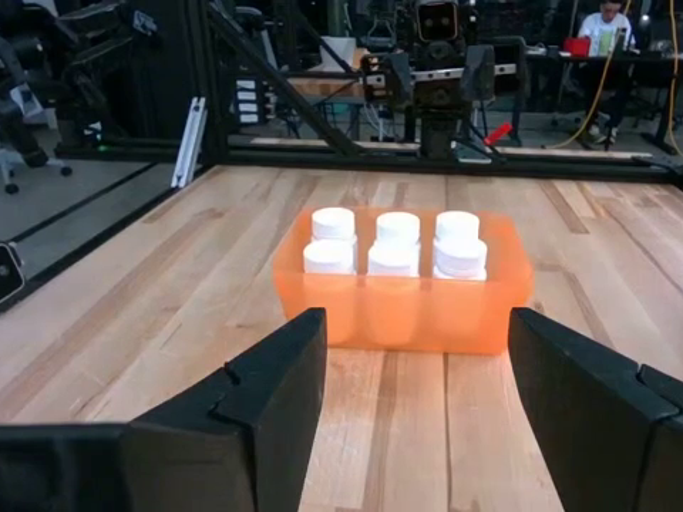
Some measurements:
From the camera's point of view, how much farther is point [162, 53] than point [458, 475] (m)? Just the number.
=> 0.712
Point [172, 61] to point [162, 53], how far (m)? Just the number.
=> 0.023
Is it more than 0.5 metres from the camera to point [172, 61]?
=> yep
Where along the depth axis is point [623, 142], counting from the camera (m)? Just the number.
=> 3.397
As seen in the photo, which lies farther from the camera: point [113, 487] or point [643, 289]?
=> point [643, 289]
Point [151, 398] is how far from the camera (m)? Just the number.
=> 0.310
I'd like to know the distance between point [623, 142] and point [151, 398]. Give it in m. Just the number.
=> 3.984
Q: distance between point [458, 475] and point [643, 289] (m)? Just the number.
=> 0.283
